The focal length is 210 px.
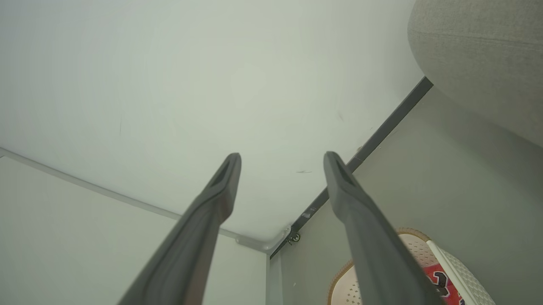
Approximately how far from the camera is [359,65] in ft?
2.108

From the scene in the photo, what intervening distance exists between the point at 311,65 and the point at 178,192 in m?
0.753

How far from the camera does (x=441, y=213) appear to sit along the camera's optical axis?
510mm

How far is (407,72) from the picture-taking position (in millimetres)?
651

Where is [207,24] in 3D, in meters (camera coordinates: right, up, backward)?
(-0.182, 0.399, -0.582)

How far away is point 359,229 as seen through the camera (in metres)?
0.075

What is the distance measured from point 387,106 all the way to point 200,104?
64.1 centimetres

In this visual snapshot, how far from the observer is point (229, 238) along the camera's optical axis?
3.485ft

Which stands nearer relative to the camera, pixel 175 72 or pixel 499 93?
pixel 499 93

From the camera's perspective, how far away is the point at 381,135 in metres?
0.774

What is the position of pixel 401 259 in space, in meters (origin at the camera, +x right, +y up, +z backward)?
(0.038, -0.027, -0.061)

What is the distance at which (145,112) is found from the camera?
2.399ft

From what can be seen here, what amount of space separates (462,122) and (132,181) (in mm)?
1199

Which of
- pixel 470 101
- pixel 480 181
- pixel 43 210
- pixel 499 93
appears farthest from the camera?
pixel 43 210

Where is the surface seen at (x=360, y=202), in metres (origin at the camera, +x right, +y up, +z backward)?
(0.034, -0.014, -0.082)

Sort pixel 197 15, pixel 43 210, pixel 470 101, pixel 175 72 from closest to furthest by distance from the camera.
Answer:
pixel 470 101 < pixel 197 15 < pixel 175 72 < pixel 43 210

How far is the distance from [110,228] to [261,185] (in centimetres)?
64.0

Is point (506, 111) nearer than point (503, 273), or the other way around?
point (506, 111)

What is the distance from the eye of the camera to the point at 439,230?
19.70 inches

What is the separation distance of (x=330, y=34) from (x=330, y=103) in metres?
0.202

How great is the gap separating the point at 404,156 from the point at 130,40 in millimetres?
908

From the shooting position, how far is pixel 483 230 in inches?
16.52

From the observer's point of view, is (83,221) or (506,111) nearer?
(506,111)
